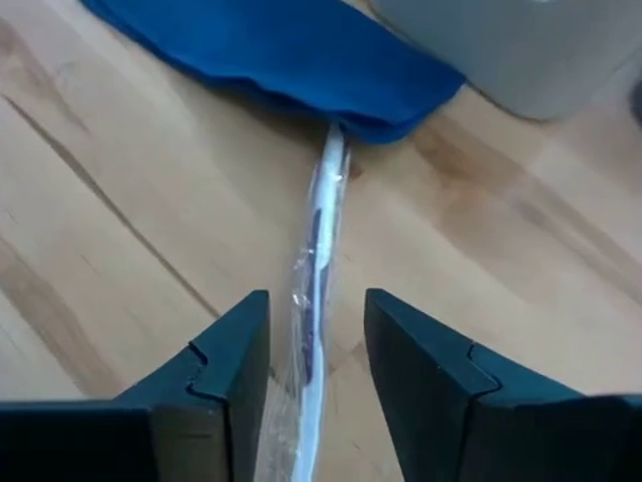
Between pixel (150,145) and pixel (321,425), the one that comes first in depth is pixel (321,425).
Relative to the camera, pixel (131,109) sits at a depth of 17.3 cm.
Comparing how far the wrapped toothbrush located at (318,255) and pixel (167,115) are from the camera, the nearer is the wrapped toothbrush located at (318,255).
